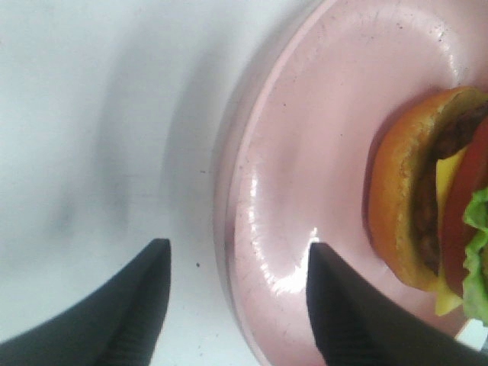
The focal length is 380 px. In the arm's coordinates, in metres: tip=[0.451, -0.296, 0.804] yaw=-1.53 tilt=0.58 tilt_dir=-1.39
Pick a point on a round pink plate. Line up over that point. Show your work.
Round pink plate: pixel (305, 152)
Where the gripper would land: (201, 246)
Error right in the picture ≈ 0.048 m
Error up in the picture ≈ 0.031 m
Picture right, in the arm's axes = (cos(yaw), sin(yaw)) = (cos(-1.53), sin(-1.53)) = (0.041, -0.999)
Picture up, in the arm's axes = (-sin(yaw), cos(yaw)) = (0.999, 0.041)
Move = error right · picture right + error up · picture up = 0.048 · (0.041, -0.999) + 0.031 · (0.999, 0.041) = (0.033, -0.047) m
Goal = tip + move = (0.451, -0.296) + (0.033, -0.047) = (0.484, -0.343) m
Distance to move = √(0.033² + (-0.047)²) = 0.057 m
Lined up before the move (within 0.02 m)? 0.057 ≥ 0.02, so no
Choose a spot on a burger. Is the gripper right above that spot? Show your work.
Burger: pixel (427, 191)
Where the gripper would land: (201, 246)
Error right in the picture ≈ 0.087 m
Error up in the picture ≈ 0.016 m
Picture right, in the arm's axes = (cos(yaw), sin(yaw)) = (cos(-1.53), sin(-1.53)) = (0.041, -0.999)
Picture up, in the arm's axes = (-sin(yaw), cos(yaw)) = (0.999, 0.041)
Move = error right · picture right + error up · picture up = 0.087 · (0.041, -0.999) + 0.016 · (0.999, 0.041) = (0.020, -0.086) m
Goal = tip + move = (0.451, -0.296) + (0.020, -0.086) = (0.471, -0.382) m
Distance to move = √(0.020² + (-0.086)²) = 0.088 m
Lined up (within 0.02 m)? 0.088 ≥ 0.02, so no
